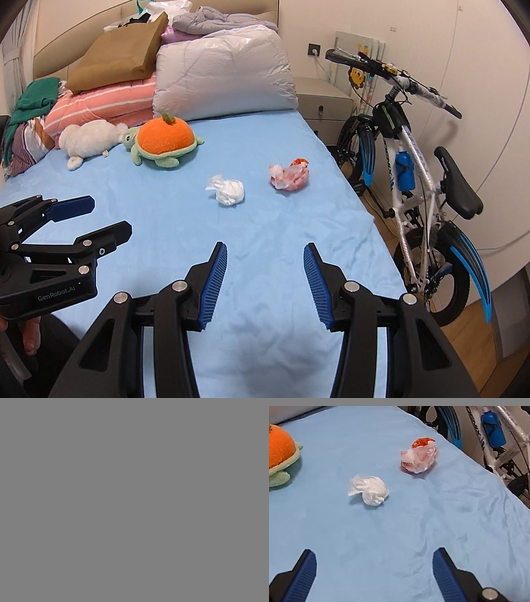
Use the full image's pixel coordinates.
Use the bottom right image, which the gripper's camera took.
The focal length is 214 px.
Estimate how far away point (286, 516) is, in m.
0.361
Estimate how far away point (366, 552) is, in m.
0.326
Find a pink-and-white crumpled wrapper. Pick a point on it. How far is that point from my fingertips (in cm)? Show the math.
Where the fingertips would meet: at (373, 554), depth ≈ 13.1 cm
Pink-and-white crumpled wrapper: at (419, 456), depth ≈ 41.7 cm
Ahead = object depth − fingertip depth = 41.7 − 13.1 = 28.6 cm
Right of the fingertips ≈ 9.3 cm
Down from the fingertips ≈ -12.0 cm
Distance = √(ahead² + right² + down²) = √(28.6² + 9.3² + (-12.0)²) = 32.4 cm
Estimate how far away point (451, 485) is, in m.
0.428
